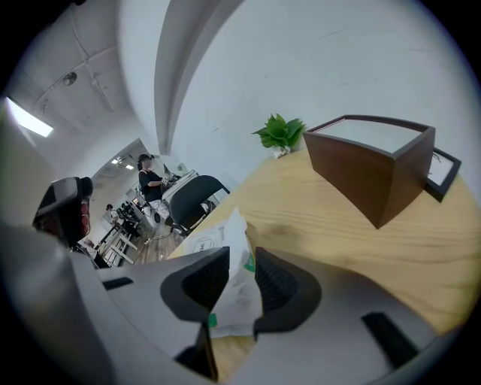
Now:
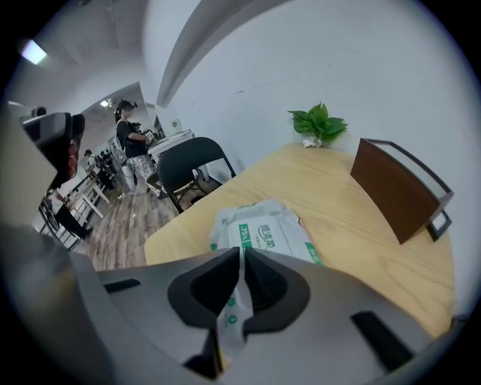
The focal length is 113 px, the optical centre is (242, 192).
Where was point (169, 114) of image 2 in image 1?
[173, 160]
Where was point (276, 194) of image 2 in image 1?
[242, 212]
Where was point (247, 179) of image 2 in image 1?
[226, 204]
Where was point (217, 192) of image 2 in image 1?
[205, 220]
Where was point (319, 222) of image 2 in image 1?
[270, 228]
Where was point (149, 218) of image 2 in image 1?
hidden
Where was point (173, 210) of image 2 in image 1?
hidden
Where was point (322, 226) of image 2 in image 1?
[272, 231]
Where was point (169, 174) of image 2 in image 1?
[179, 213]
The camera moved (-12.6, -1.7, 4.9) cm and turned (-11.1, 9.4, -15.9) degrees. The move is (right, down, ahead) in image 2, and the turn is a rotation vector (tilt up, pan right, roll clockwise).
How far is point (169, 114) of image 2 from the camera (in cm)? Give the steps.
Same point in image 1: (173, 160)
Lens distortion: too large to triangulate
Depth by eye ≈ 178.5 cm
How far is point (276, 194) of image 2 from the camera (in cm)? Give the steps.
Same point in image 1: (242, 212)
Lens distortion: small
Corrected for the turn = (242, 212) rotated by (11.1, -9.4, 15.9) degrees = (221, 187)
Disparity in x = 221 − 276 = -55 px
Pixels from centre = 221 − 242 = -21 px
Depth = (focal length × move right − pixels from centre × move ahead) ÷ disparity = (113 × (-12.6) − (-21) × 4.9) ÷ (-55) = (-1423.8 − (-102.9)) ÷ (-55) = -1320.9 ÷ (-55) = 24.0 cm
